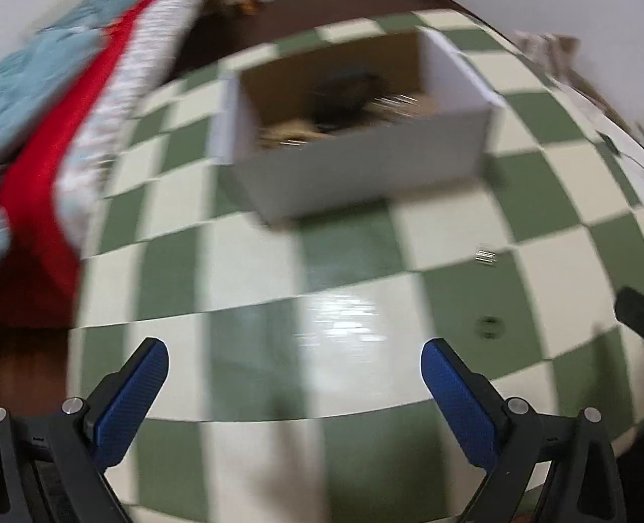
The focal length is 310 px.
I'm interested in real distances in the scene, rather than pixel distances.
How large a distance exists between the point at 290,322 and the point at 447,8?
1751 millimetres

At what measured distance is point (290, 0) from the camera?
59.60 inches

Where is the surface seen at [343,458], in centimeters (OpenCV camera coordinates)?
(1.5, 11.4, 15.3)

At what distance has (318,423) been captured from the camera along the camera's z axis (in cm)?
16.5

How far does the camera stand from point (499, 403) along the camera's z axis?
7.0 centimetres

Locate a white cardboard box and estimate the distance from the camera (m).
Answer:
[361,165], 0.183 m

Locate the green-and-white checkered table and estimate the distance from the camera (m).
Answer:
[340,311], 0.192 m

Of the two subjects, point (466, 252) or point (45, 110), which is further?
point (45, 110)

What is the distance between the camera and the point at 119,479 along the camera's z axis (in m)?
0.161

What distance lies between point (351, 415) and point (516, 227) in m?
0.165

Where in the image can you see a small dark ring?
(489, 323)

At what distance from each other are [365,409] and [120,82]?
67.9 centimetres

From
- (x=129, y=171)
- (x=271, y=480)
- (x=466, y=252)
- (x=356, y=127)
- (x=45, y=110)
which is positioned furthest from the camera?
(x=45, y=110)

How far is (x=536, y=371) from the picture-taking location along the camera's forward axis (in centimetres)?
14.8

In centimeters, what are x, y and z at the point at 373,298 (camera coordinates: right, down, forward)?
(3.2, 2.3, 19.1)

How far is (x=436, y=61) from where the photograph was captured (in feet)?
0.670

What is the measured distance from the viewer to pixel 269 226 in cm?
22.9

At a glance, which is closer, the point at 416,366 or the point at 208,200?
the point at 416,366

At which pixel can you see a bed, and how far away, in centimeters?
(53,109), 42.4 centimeters

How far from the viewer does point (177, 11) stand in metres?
0.706

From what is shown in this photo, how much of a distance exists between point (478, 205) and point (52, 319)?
0.806m
